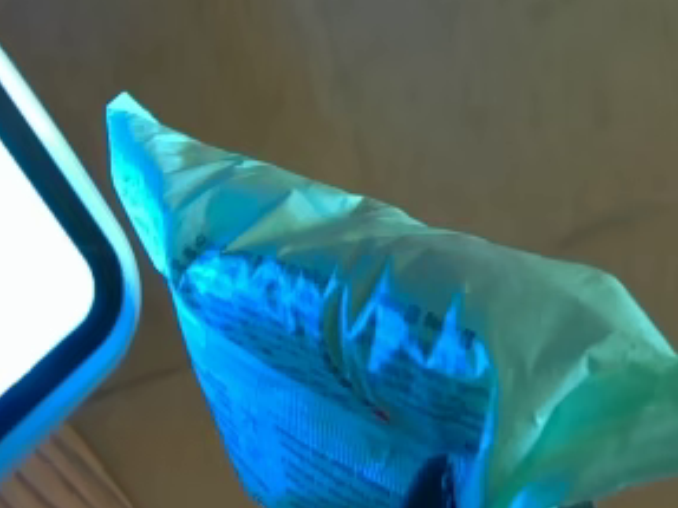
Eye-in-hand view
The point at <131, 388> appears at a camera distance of 281 mm.
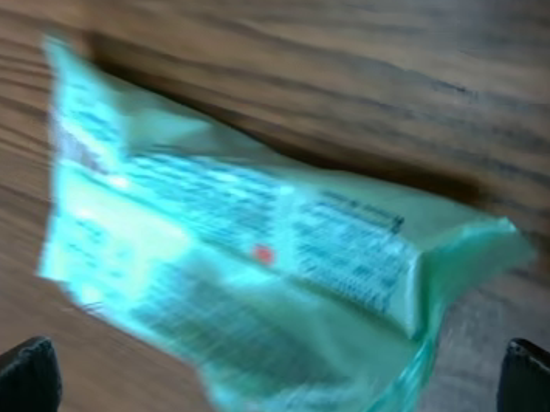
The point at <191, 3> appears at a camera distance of 129 mm.
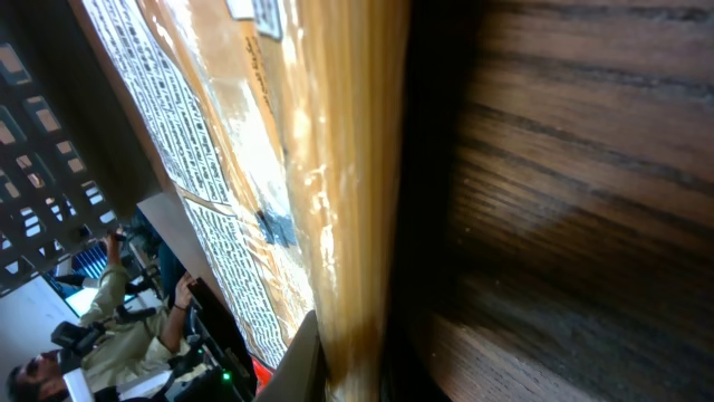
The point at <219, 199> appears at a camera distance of 161 mm.
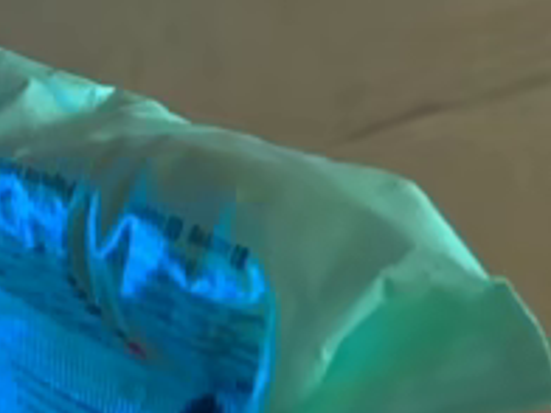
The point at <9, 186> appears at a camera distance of 106 mm.
